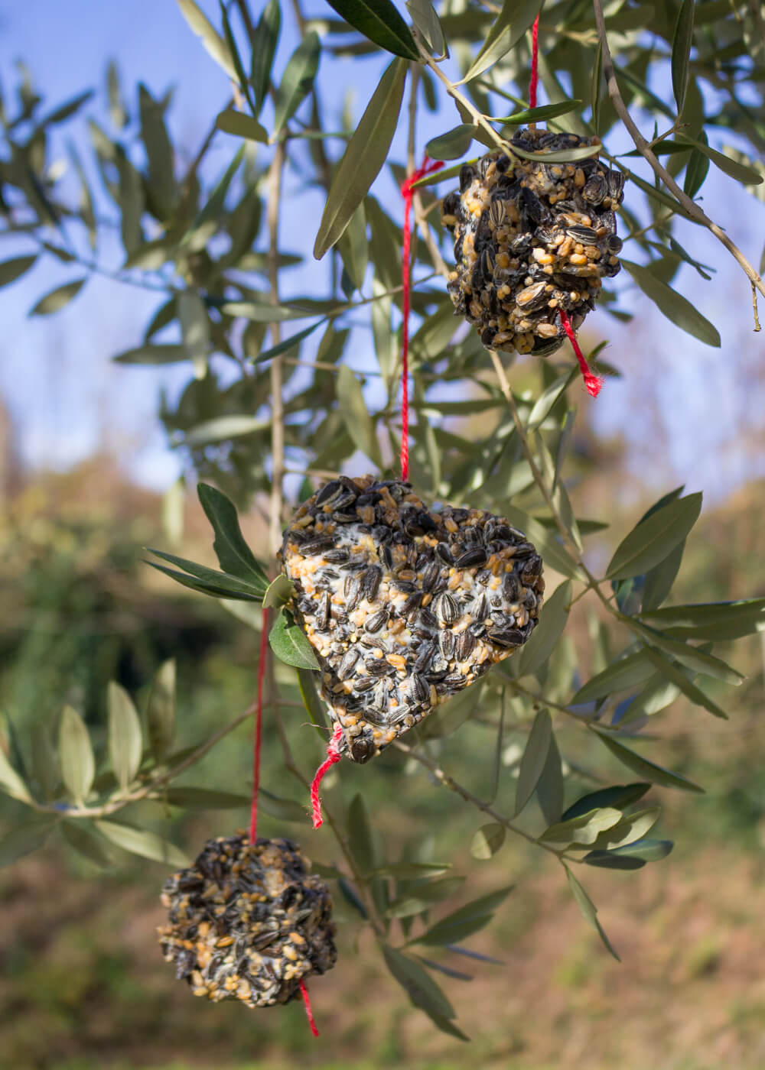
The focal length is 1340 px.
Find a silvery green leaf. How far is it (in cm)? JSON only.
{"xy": [123, 735], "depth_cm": 50.1}
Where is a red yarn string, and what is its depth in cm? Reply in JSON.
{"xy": [404, 290], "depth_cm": 38.9}
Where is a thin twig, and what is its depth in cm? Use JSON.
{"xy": [275, 339], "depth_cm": 50.9}
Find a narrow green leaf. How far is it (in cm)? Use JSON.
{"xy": [361, 157], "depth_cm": 34.2}
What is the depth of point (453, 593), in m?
0.346
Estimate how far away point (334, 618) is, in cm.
34.1
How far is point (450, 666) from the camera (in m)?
0.344
